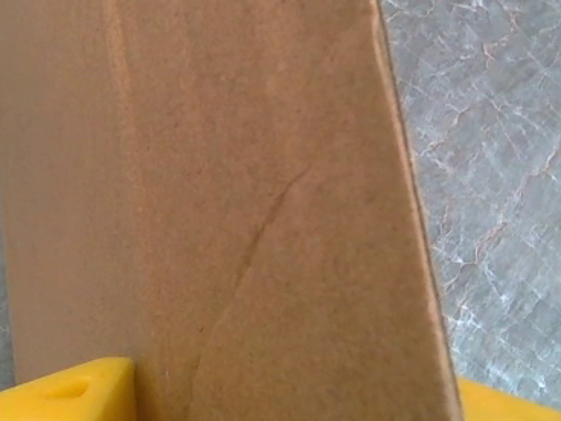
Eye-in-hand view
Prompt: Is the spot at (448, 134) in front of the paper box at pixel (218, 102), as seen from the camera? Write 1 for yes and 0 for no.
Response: 0

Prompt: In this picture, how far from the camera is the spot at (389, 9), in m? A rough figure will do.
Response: About 0.31 m.

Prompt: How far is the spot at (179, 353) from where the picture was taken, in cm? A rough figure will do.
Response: About 8 cm.

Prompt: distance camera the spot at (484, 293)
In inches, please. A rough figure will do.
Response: About 12 in.

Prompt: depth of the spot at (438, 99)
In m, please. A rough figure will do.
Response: About 0.32 m.

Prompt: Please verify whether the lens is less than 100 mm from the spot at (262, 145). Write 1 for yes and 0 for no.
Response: 1

